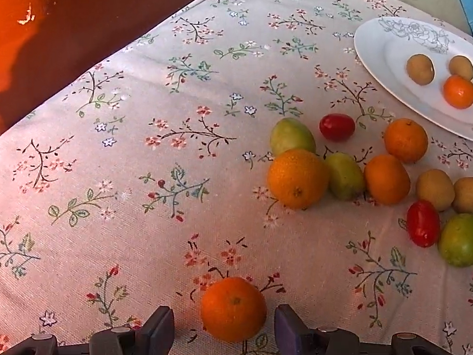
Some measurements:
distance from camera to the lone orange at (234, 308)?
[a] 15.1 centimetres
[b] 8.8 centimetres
a
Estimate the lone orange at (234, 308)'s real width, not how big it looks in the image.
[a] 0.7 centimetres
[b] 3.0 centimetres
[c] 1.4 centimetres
b
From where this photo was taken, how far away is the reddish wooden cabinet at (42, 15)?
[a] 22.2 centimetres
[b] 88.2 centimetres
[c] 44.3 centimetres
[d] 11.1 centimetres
a
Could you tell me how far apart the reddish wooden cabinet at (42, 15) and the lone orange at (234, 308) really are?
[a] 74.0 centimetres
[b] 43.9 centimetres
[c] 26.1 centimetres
c
